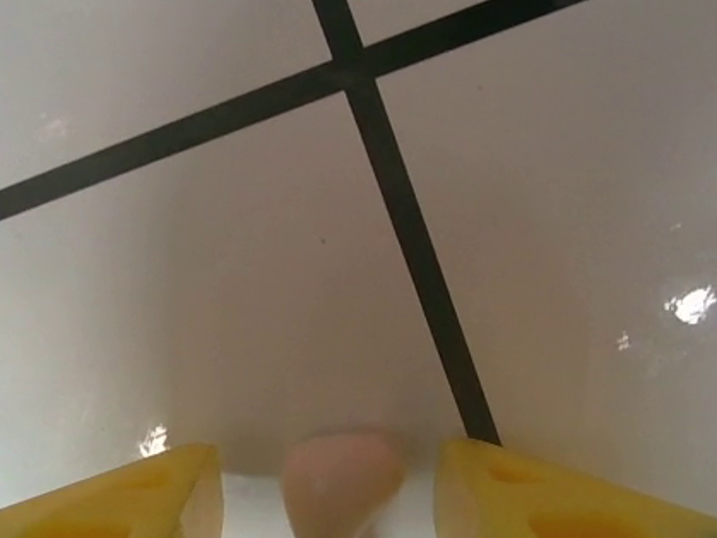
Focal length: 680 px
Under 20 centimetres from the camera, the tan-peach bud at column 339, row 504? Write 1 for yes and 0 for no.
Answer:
1
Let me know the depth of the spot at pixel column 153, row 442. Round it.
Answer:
10 centimetres
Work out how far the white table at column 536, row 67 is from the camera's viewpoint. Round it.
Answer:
8 centimetres
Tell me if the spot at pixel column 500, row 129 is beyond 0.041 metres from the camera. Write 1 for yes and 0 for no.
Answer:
1
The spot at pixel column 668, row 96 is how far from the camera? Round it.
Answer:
8 centimetres
